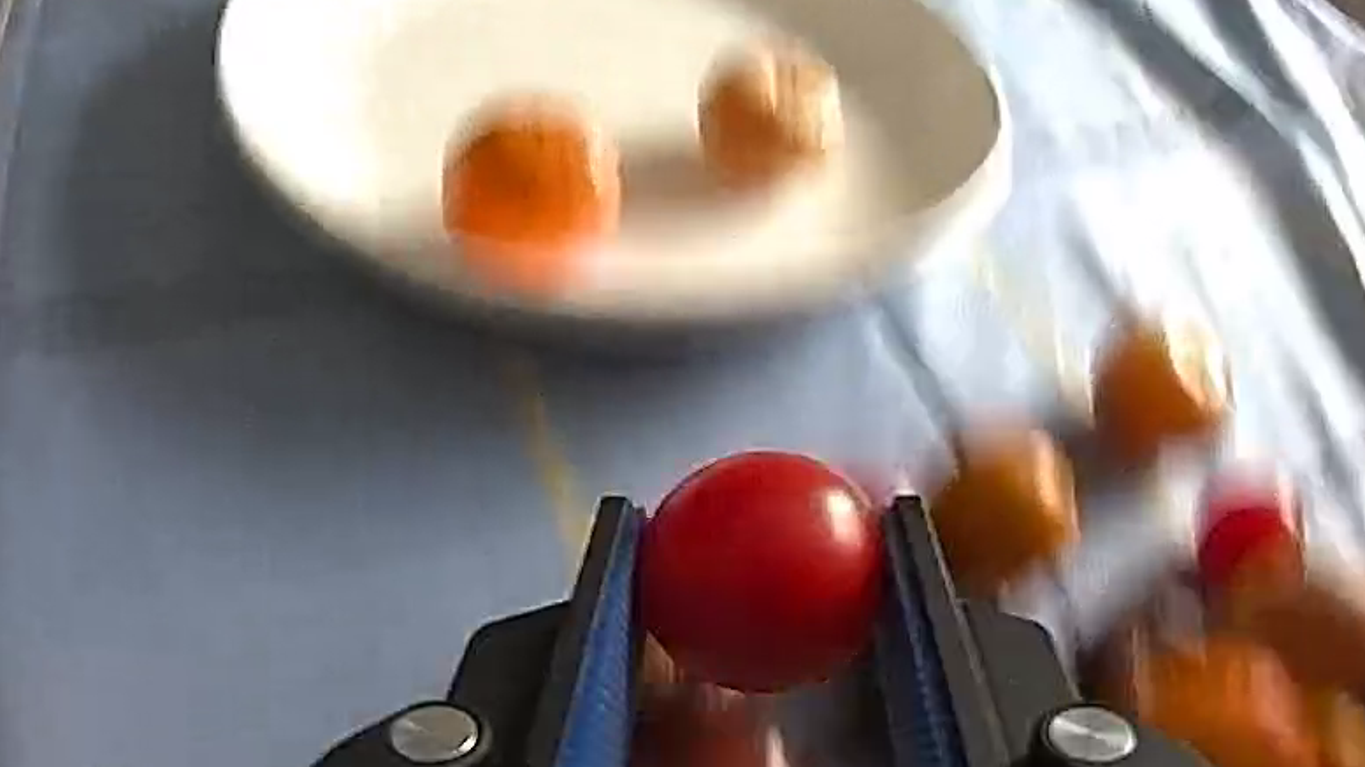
[INFO] the smooth round red tomato width across: 0.025 metres
[INFO] estimated depth of the desk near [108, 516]: 0.214 metres
[INFO] the smooth round red tomato camera distance: 0.105 metres
[INFO] the smooth round red tomato near [761, 569] distance from the desk: 0.188 metres
